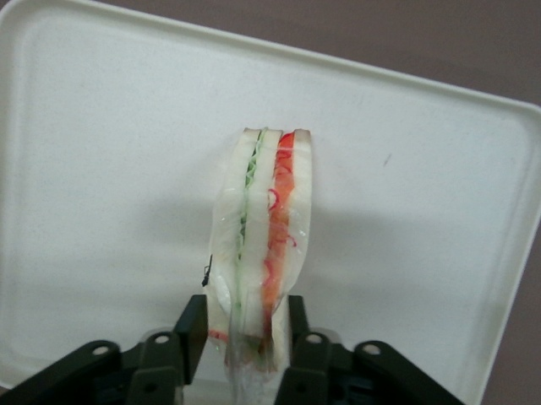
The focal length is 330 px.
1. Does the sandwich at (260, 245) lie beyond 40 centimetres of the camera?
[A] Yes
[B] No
B
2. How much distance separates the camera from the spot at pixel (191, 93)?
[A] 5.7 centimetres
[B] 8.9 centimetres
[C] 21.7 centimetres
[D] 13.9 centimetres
C
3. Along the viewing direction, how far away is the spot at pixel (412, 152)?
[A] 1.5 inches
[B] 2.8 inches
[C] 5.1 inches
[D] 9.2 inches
D
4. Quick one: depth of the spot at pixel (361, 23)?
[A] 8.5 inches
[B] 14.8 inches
A
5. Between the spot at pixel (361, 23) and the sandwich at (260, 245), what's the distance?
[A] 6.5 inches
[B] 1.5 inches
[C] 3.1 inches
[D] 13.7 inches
A
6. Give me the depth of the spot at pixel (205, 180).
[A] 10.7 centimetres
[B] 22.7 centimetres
B
